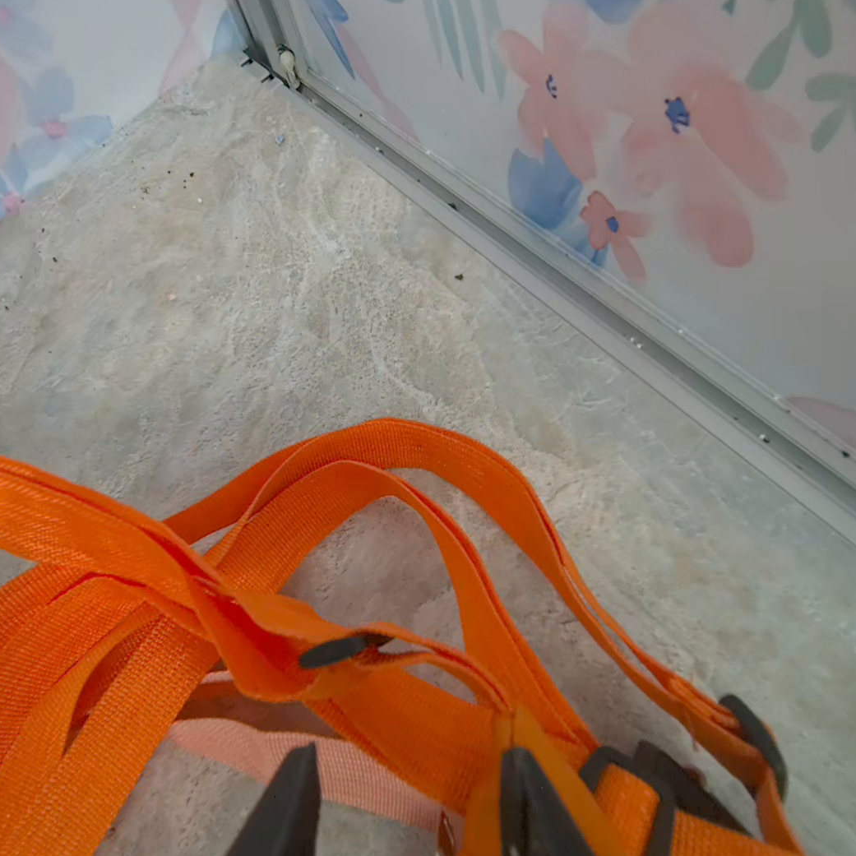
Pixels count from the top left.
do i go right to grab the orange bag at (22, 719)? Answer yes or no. No.
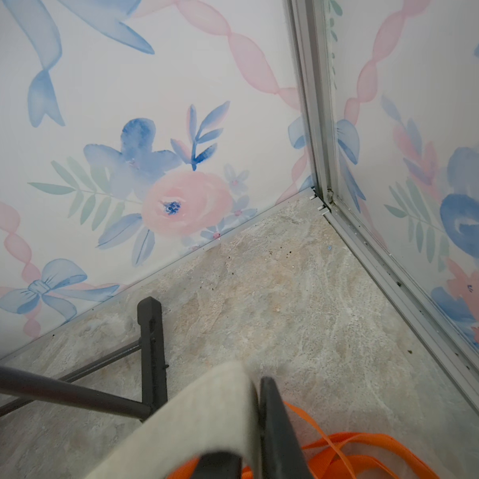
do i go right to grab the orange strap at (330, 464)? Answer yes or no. Yes.
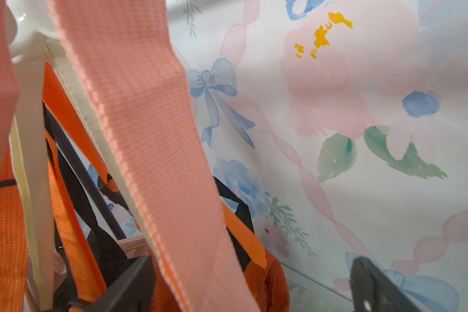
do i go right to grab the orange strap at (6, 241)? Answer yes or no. No.
